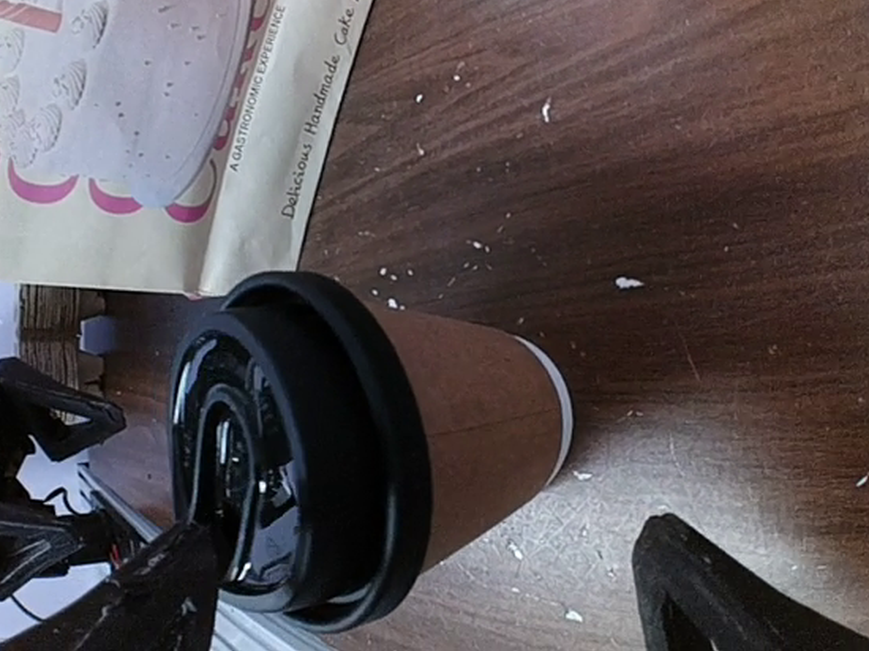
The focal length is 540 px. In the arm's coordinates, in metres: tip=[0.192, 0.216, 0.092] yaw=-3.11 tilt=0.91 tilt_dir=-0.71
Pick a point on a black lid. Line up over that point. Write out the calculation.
Black lid: pixel (291, 384)
Spot straight below the gripper: (425, 557)
Gap right in the picture ≈ -0.010 m
Gap up in the picture ≈ 0.034 m
Picture right, in the arm's axes = (cos(yaw), sin(yaw)) = (cos(-3.11), sin(-3.11)) = (-1.000, -0.032)
Picture up, in the arm's axes = (-sin(yaw), cos(yaw)) = (0.032, -1.000)
Move = gap right × picture right + gap up × picture up = -0.010 × (-1.000, -0.032) + 0.034 × (0.032, -1.000) = (0.011, -0.034) m
Target = tip + move = (0.192, 0.216) + (0.011, -0.034) = (0.203, 0.182) m
Distance to move = √(0.011² + (-0.034)²) = 0.036 m
Lined up already (within 0.02 m)? 0.036 ≥ 0.02, so no
